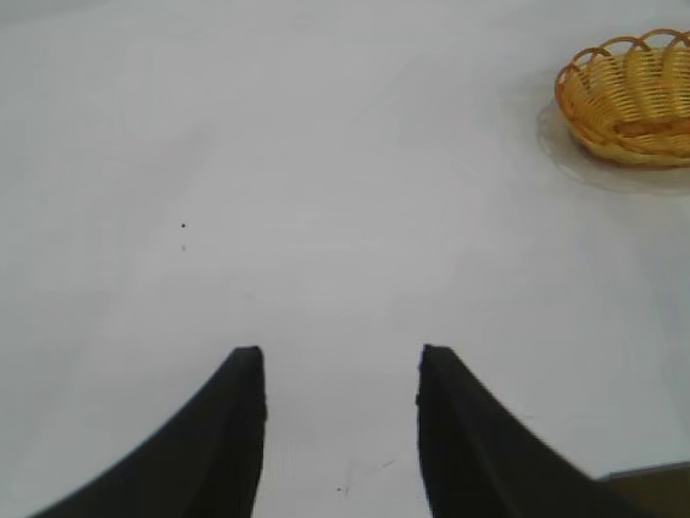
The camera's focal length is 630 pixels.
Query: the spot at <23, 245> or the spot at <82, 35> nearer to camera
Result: the spot at <23, 245>
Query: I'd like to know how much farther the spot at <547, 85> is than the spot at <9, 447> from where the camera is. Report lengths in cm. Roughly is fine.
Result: 16 cm
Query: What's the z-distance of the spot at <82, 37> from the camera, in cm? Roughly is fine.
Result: 57 cm
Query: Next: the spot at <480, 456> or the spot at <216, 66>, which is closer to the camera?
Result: the spot at <480, 456>
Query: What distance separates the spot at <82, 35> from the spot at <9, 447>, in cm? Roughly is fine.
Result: 38 cm
